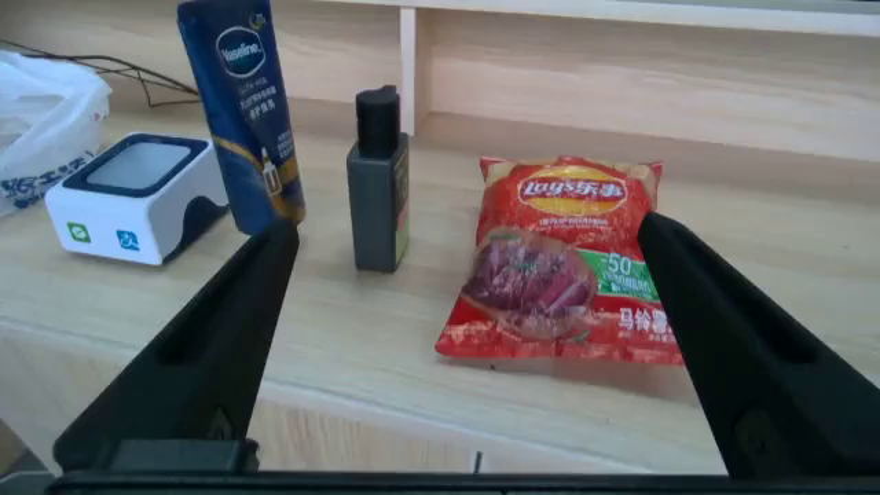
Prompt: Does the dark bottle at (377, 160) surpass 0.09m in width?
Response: nope

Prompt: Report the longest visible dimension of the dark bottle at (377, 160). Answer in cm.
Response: 13.8

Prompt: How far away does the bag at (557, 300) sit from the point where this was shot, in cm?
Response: 27.4

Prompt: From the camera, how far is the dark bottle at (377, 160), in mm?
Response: 309

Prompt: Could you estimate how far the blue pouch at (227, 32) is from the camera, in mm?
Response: 279

